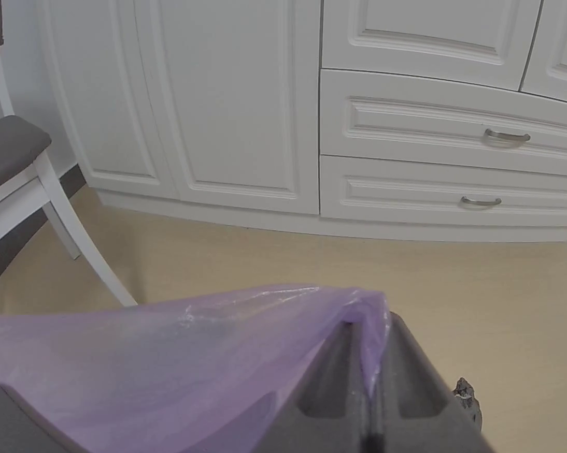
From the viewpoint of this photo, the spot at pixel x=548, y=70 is 28.6 cm away.
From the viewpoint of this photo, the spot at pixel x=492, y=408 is 35.9 cm away.
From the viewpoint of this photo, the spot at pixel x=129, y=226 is 85.3 cm away.
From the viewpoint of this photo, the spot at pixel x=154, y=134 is 64.2 cm away.
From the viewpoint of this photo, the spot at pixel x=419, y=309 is 54.6 cm away.
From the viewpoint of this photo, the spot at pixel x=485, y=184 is 49.4 cm away.
